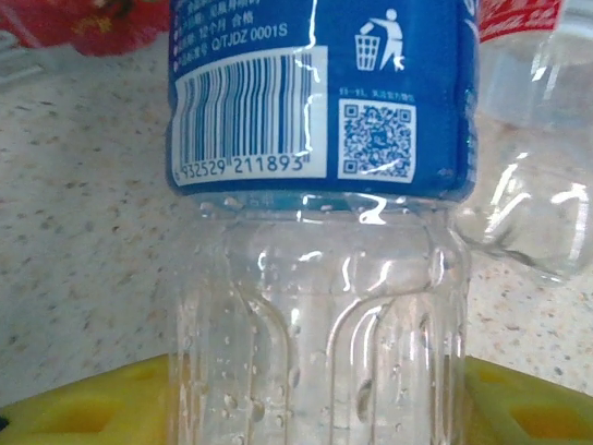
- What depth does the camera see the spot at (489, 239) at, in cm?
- Its depth is about 12.6 centimeters.
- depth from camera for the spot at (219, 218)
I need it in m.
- The camera is 0.069 meters from the spot at (219, 218).
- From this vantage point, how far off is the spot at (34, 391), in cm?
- Close to 13.7 centimeters.
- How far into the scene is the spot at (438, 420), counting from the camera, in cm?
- 7.0 centimeters.
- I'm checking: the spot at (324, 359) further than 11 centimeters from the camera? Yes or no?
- No
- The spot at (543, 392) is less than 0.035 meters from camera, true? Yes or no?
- No
